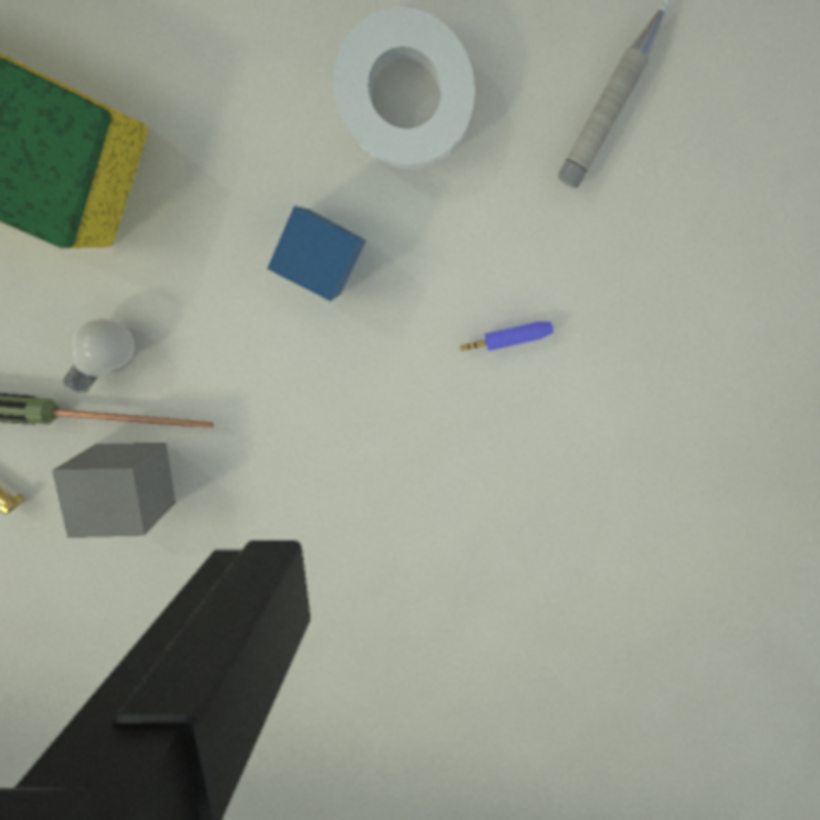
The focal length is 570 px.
Query: How far away from the fingertips is the cube @ <316, 253>? Roughly is fine. Reply in plain English.
Result: Right now, the cube @ <316, 253> is 21 centimeters from the gripper tips.
Query: What lateral and vertical jog brings the TCP onto the line toward the marker? Roughly is fine. Reply in plain English.
Result: Pointing the fingers straight at the marker calls for a shift of 4 centimeters to the right and 11 centimeters up.
Query: Needed: the hand-frame displacement taking the fingertips to the bulb. Roughly is fine. Reply in plain English.
Result: The three-part move needed to put the fingertips on the bulb is 20 centimeters to the left, 0 centimeters up and 17 centimeters forward.
Query: How would you describe where the plug is, relative to the fingers, on all three gripper axes? Roughly is fine. Reply in plain English.
Result: In the end effector's own frame, reaching the plug takes a move of 1 centimeter to the left, 0 centimeters up and 21 centimeters forward.
Query: What distance along the pointing axis separates the jaws from the screwdriver? Roughly is fine. Reply in plain English.
Result: The remaining forward travel before the fingers are even with the screwdriver is 18 centimeters.
Query: Tell me the horizontal and vertical moves to align the end effector with the roll of tape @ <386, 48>. Roughly is fine. Reply in plain English.
Result: For a straight-on approach to the roll of tape, shift the end effector 6 centimeters to the left and 13 centimeters up.
Query: Which horizontal and vertical shift centers the end effector on the sponge @ <31, 147>? Roughly is fine. Reply in plain English.
Result: Before approaching the sponge @ <31, 147>, the arm must first move 20 centimeters to the left and 9 centimeters up.
